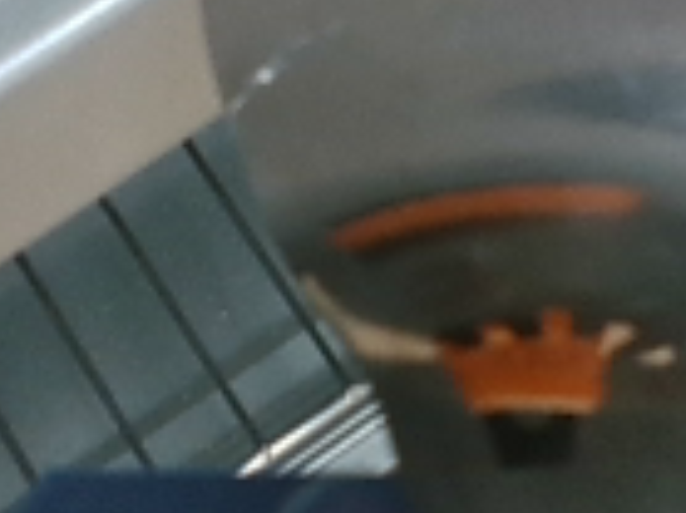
From the lens, point x=273, y=387 is about 26.8 cm away.
The picture puts point x=115, y=426 at a depth of 26.8 cm.
Going straight from point x=115, y=426 to point x=170, y=308 covers 2.3 cm.
Between point x=145, y=145 and point x=120, y=352, the one more in the foreground is point x=145, y=145.
In camera coordinates, point x=278, y=347 has a depth of 26.9 cm.
The estimated depth of point x=111, y=239 from the camera is 27.4 cm.
